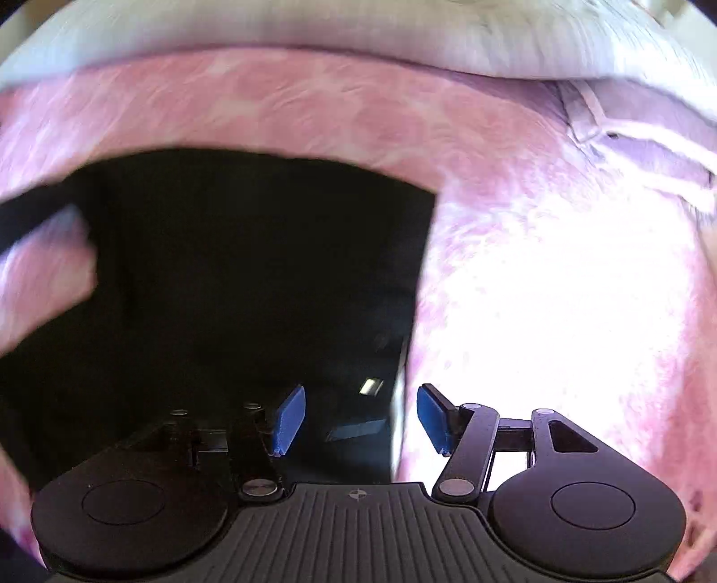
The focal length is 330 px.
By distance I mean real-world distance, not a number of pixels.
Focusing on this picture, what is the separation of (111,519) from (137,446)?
0.030 metres

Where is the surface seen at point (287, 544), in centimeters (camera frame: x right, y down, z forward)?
(-1.0, 3.7, 4.3)

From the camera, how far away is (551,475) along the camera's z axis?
5.4cm

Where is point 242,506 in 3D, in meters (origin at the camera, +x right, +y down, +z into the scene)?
(-0.020, 0.037, 0.052)

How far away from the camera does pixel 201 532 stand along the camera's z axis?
41 mm

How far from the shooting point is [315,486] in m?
0.058

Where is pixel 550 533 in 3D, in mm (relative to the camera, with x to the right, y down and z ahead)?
(33, 37, 39)

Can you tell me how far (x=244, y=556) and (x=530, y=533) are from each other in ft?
0.150

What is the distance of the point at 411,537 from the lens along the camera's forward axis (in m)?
0.044

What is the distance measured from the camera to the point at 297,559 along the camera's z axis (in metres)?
0.039

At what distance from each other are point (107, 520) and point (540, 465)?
8.6cm

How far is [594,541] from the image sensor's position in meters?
0.034

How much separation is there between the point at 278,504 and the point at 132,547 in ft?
0.092

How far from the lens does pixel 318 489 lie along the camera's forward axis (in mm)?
57

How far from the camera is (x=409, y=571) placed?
37 mm

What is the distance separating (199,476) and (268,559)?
0.084 feet

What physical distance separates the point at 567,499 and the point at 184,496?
0.235 feet

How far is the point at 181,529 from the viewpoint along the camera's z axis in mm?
41
